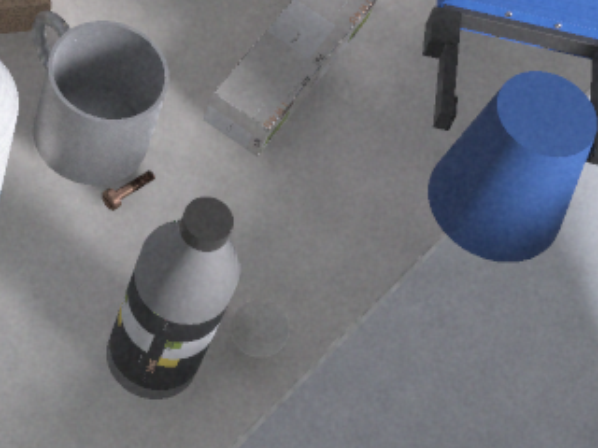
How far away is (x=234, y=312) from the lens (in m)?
1.289

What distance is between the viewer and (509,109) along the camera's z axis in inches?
46.56

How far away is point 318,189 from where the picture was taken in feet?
4.527

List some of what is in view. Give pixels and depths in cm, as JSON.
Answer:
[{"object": "mug", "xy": [99, 86], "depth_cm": 137.1}, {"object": "box", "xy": [299, 47], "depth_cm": 139.0}]

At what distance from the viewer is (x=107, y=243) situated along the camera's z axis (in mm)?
1317

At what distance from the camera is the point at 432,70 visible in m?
1.456
